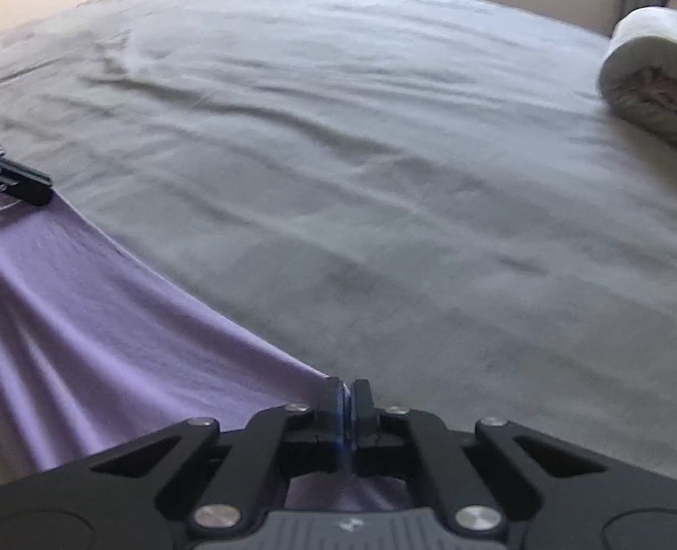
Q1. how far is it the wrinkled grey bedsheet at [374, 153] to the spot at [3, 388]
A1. about 10.6 inches

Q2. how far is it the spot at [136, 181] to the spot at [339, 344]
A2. about 7.4 inches

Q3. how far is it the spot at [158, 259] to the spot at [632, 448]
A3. about 9.7 inches

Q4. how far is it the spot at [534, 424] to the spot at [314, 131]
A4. about 10.3 inches

